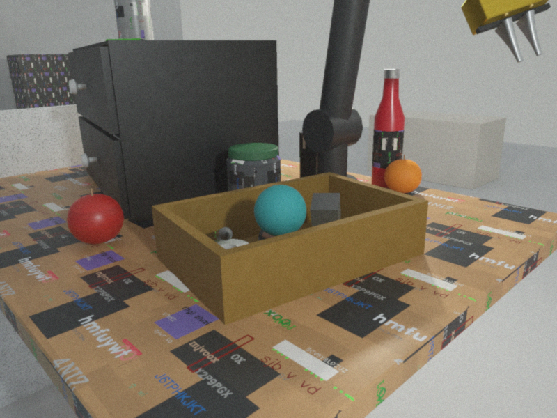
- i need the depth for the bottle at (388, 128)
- Somewhere near 35.1 inches.
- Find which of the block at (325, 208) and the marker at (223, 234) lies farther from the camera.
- The block is deeper.
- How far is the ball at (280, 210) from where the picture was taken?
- Maybe 20.4 inches.
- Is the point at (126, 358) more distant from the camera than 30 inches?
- No.
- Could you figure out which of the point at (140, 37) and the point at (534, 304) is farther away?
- It would be the point at (534, 304).
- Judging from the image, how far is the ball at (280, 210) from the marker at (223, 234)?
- Estimated: 2.8 inches.
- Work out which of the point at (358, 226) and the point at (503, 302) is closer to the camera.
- That's the point at (358, 226).
